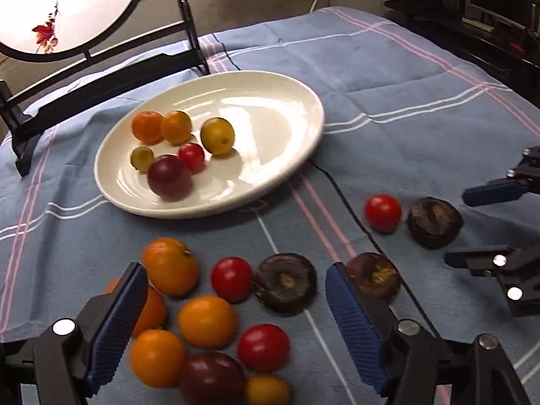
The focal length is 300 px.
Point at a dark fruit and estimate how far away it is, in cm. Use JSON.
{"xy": [284, 279], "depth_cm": 18.9}
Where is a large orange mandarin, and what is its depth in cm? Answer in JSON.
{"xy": [171, 266], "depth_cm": 19.7}
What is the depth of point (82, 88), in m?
0.431
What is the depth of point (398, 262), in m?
0.196
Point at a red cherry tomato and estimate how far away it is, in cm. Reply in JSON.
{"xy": [263, 347], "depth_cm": 15.2}
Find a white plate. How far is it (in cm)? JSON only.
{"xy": [274, 113], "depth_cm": 34.7}
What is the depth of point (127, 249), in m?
0.253
